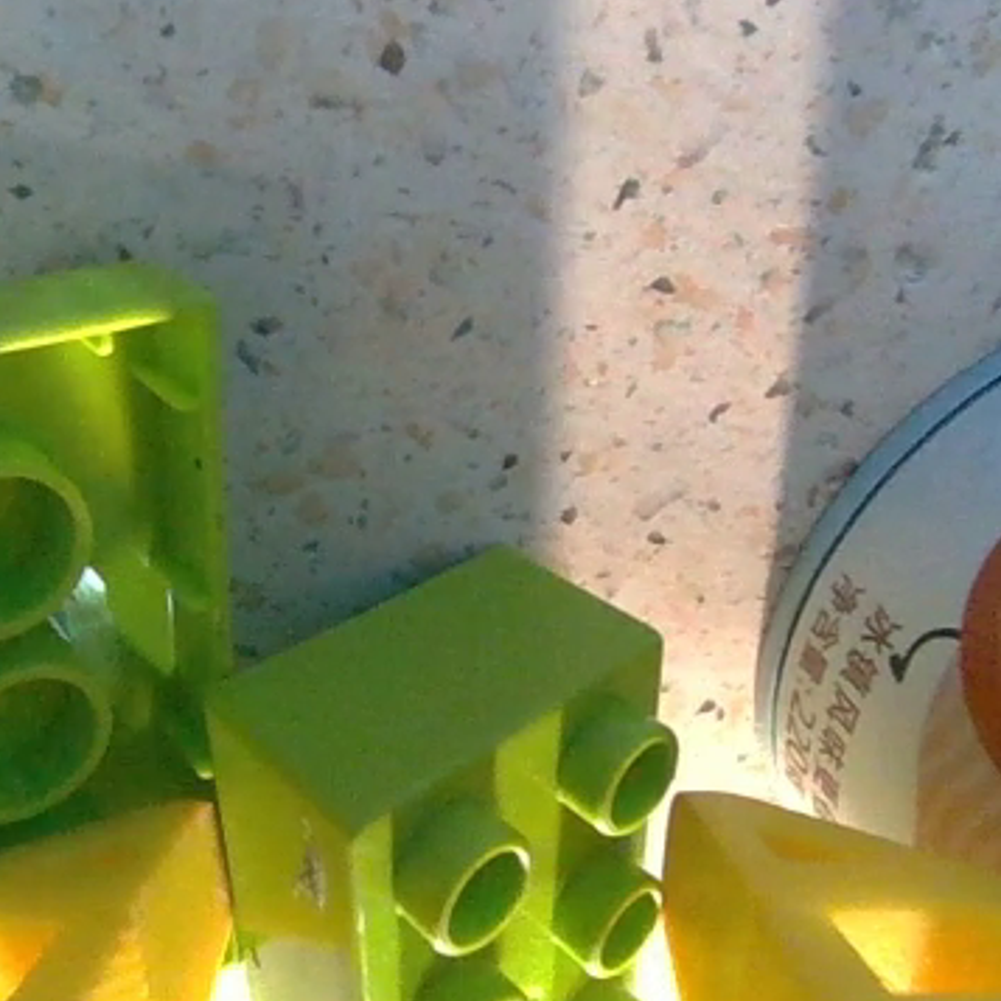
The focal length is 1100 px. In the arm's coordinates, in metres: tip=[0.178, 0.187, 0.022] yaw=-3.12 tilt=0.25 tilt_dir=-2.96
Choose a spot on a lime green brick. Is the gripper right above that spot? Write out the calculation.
Lime green brick: pixel (433, 741)
Spot straight below the gripper: (438, 850)
Offset right in the image: about -0.003 m
Offset up in the image: about 0.019 m
Image right, in the arm's axes = (cos(yaw), sin(yaw)) = (cos(-3.12), sin(-3.12)) = (-1.000, -0.022)
Image up, in the arm's axes = (-sin(yaw), cos(yaw)) = (0.022, -1.000)
Move = offset right * image right + offset up * image up = -0.003 * (-1.000, -0.022) + 0.019 * (0.022, -1.000) = (0.003, -0.019) m
Target = tip + move = (0.178, 0.187) + (0.003, -0.019) = (0.181, 0.168) m
Distance to move = sqrt(0.003^2 + (-0.019)^2) = 0.019 m
Lined up (within 0.02 m)? 0.019 < 0.02, so yes
